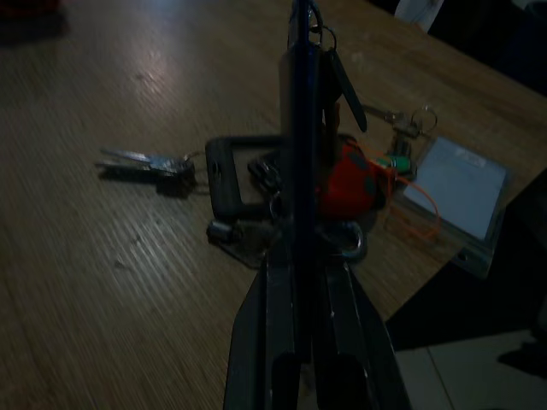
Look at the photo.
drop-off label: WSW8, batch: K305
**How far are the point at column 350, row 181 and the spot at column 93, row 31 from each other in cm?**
28.0

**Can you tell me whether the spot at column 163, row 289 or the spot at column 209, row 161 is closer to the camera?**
spot at column 163, row 289

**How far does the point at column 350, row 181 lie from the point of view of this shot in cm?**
19.2

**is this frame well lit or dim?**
It's dim, with most of the scene in shadow.

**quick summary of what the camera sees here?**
A dark gripper is holding a key ring over a wooden table with more keys, a red item with an orange cord, and a pale flat-topped box on it.

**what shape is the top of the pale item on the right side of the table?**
It's roughly rectangular with rounded corners.

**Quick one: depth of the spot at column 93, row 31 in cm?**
30.9

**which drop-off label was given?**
The drop-off label is WSW8.

